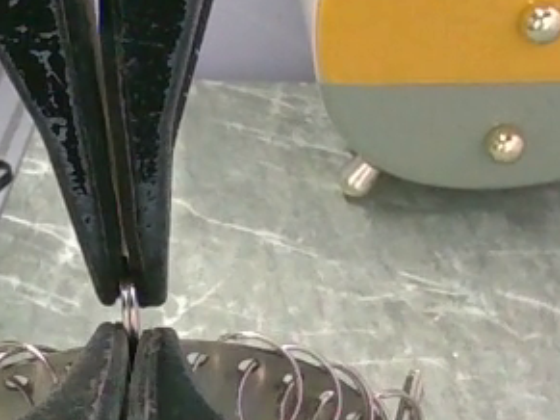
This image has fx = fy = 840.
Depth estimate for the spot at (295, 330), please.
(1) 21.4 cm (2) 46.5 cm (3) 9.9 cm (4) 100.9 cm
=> (2) 46.5 cm
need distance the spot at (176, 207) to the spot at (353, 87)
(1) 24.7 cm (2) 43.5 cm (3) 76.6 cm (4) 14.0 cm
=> (4) 14.0 cm
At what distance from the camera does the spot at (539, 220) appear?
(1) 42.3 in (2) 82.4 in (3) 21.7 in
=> (3) 21.7 in
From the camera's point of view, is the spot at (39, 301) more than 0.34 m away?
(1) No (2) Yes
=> (2) Yes
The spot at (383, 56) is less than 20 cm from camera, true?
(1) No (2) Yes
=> (1) No
